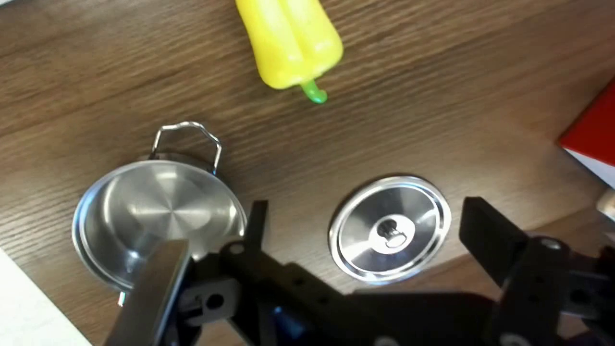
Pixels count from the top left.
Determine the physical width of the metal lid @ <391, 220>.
9.8 cm
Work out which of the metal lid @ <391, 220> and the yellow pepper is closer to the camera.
The yellow pepper
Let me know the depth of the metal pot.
23.9 cm
